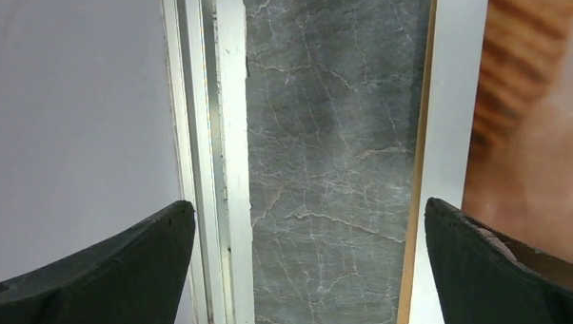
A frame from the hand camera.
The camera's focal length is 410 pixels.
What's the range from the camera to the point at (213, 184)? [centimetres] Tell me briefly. The point at (213, 184) has a depth from the camera of 25.8 cm.
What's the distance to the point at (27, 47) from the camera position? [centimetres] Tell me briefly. In camera coordinates, the point at (27, 47) has a depth of 18.5 cm.
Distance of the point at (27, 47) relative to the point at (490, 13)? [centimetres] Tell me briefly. Between the point at (490, 13) and the point at (27, 47), the distance is 18.9 cm.
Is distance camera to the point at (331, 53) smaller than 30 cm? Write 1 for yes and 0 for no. 1
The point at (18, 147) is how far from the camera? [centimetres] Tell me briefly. Measured from the camera, the point at (18, 147) is 19.0 cm away.
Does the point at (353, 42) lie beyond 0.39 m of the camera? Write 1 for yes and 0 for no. 0
